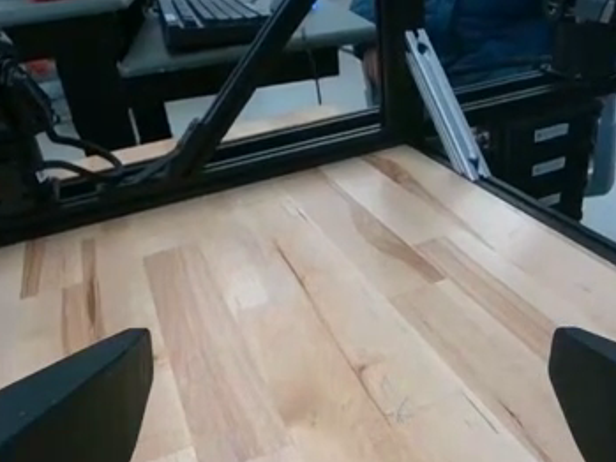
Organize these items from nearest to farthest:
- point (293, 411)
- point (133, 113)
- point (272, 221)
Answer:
point (293, 411)
point (272, 221)
point (133, 113)

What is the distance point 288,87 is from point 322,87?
0.050 metres

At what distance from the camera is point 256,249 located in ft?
1.381

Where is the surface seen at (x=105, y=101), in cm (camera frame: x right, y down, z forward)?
(-27.4, -17.5, 77.2)

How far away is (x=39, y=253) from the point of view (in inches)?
17.74

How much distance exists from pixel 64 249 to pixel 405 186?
28.4 centimetres

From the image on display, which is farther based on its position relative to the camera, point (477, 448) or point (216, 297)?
point (216, 297)

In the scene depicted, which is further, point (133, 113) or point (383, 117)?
point (133, 113)

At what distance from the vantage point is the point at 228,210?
482 millimetres

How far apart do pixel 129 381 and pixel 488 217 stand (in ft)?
1.225

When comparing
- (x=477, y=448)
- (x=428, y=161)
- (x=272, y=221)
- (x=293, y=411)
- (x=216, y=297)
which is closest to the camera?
(x=477, y=448)

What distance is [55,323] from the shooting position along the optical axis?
0.365 metres

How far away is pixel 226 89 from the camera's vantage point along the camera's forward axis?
1.610 feet

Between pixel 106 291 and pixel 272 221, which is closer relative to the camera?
pixel 106 291

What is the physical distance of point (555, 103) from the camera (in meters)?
0.614

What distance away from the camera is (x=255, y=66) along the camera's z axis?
487 millimetres

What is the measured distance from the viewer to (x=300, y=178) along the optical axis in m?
0.522

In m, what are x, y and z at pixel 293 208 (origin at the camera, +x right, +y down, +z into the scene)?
(-0.012, -0.018, 0.473)

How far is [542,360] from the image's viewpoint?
29.1cm

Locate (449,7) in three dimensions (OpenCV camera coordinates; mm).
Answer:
(295, -468, 1210)

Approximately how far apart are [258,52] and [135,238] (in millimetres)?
186

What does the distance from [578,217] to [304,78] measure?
1.286 feet

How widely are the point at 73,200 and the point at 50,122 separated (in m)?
0.066
